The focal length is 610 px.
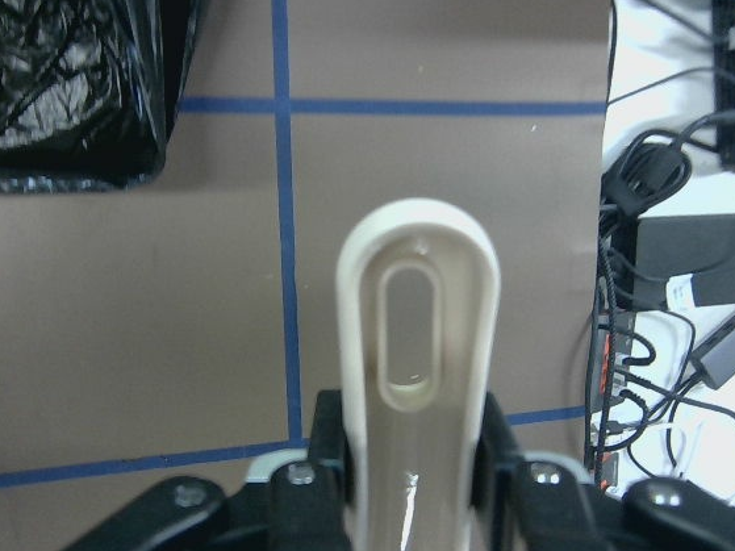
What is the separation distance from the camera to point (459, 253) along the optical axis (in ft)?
0.410

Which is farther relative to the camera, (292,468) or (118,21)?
(118,21)

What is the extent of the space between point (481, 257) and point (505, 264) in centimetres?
32.5

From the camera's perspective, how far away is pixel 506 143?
425 mm

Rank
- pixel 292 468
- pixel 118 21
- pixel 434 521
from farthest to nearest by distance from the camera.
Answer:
pixel 118 21, pixel 434 521, pixel 292 468

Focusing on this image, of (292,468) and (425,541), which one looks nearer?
(292,468)

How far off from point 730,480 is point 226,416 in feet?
2.629

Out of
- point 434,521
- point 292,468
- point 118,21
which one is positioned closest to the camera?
point 292,468

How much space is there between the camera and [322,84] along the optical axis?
0.393 meters

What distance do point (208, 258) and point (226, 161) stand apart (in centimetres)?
6.3

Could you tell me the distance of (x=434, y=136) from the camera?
412 mm

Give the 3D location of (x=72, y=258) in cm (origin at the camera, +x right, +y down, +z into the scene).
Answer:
(-18.0, -1.0, 37.0)

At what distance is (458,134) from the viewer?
416mm

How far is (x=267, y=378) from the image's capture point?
1.335ft

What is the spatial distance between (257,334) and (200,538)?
0.308 m

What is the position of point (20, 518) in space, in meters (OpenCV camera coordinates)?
(-0.222, 0.156, 0.382)

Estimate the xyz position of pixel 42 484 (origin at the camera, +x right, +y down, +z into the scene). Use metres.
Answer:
(-0.208, 0.134, 0.383)

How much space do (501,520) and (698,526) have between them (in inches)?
1.43

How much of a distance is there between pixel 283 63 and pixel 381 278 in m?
0.295

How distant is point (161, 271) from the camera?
383mm

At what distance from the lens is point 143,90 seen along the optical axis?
0.358 metres

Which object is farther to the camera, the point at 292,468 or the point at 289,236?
the point at 289,236

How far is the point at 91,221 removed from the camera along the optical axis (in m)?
0.370
